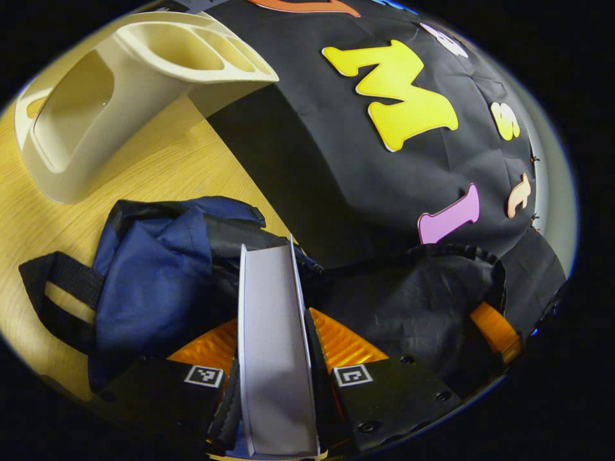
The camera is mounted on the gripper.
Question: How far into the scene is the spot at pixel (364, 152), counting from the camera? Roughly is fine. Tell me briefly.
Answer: Depth: 42 cm.

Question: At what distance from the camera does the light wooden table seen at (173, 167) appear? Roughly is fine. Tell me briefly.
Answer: Approximately 22 cm.

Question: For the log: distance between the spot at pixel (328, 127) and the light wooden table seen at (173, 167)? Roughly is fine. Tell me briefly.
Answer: roughly 33 cm

